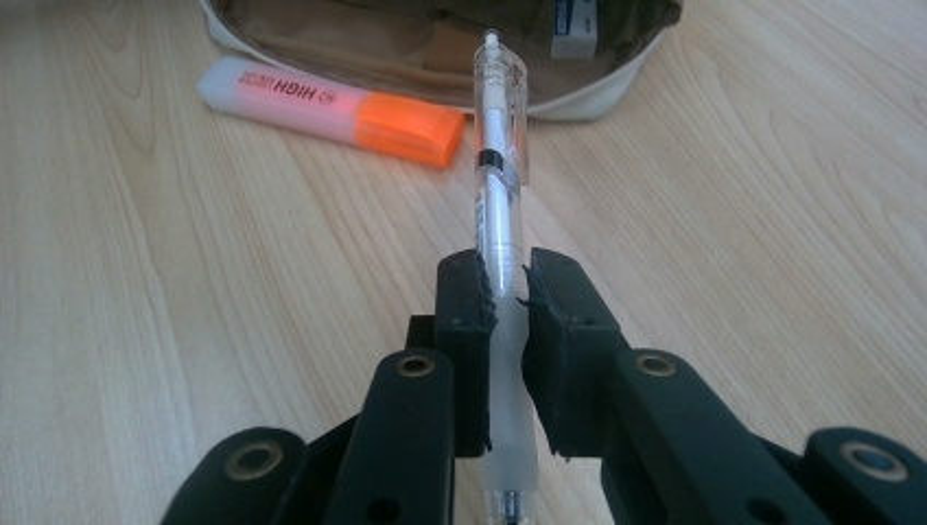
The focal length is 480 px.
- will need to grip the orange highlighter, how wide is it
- approx. 2.3 centimeters
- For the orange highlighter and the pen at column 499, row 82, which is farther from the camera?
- the orange highlighter
